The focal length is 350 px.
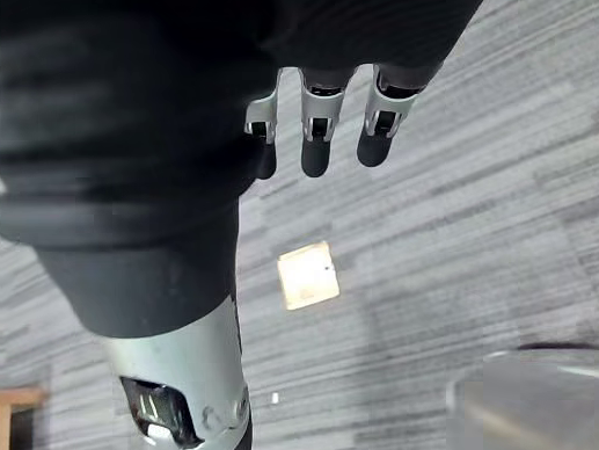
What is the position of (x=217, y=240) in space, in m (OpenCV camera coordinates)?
(-0.014, 0.003, 0.058)

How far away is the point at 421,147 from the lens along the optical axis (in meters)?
0.64

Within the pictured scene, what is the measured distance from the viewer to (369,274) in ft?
1.99

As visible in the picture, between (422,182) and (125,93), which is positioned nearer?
(125,93)

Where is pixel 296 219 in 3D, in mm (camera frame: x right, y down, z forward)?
(-7, -10, 707)

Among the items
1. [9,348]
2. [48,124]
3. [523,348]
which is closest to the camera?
[48,124]

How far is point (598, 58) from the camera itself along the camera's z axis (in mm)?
564

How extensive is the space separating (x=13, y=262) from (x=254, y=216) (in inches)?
37.37

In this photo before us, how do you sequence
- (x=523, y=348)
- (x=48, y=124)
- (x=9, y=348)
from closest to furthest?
(x=48, y=124) → (x=523, y=348) → (x=9, y=348)

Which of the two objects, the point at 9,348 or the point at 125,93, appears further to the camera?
the point at 9,348

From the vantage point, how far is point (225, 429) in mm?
86

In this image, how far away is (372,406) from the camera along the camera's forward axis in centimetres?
53.4

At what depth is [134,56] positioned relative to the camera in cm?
3.9

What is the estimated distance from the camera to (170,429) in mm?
78

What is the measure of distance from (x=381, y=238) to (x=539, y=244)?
227 mm

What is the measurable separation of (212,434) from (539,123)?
26.10 inches

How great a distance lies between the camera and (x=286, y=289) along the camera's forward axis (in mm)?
662

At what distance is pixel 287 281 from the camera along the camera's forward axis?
26.22 inches

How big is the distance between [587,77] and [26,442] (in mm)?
1418

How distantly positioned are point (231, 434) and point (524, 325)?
1.731 feet

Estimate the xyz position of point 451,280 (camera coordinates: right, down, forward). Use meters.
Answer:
(0.236, 0.086, 0.547)

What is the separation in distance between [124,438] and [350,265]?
0.62 m

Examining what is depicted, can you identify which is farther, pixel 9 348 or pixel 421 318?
pixel 9 348
